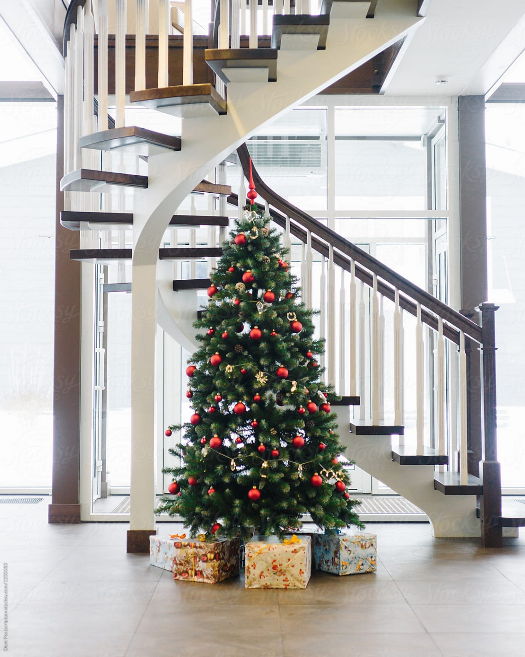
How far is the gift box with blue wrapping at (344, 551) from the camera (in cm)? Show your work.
Edges: (312, 554), (376, 553)
True size: about 31.0 cm
Size in pixels = sqrt((376 - 312)^2 + (554 - 553)^2) = 64 px
Focal length: about 630 px
Depth = focal length * true size / size in pixels = 630 * 31.0 / 64 = 305.2 cm
